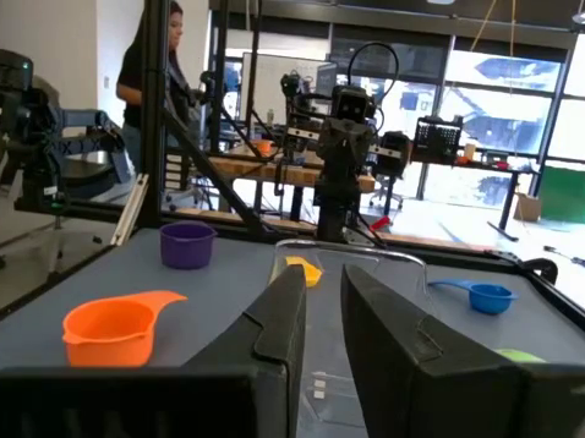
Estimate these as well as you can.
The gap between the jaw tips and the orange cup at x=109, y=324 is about 33.5 centimeters.
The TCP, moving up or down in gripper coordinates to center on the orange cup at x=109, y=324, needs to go 16.9 centimeters down.
